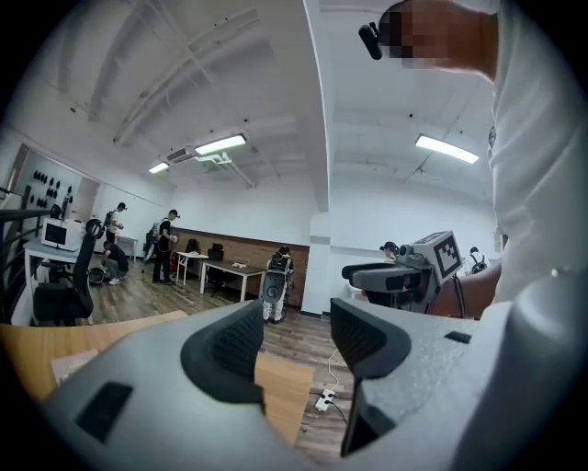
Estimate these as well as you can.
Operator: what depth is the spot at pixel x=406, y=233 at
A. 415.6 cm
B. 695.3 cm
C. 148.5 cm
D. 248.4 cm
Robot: D
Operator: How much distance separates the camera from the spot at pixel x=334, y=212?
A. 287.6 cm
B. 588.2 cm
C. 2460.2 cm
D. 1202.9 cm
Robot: A
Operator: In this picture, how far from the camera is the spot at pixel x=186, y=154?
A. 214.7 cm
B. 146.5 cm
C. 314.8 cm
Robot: A
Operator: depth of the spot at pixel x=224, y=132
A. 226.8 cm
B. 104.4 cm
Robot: A
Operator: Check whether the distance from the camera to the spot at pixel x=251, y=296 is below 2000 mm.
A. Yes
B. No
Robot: B
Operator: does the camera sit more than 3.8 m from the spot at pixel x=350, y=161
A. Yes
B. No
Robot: B
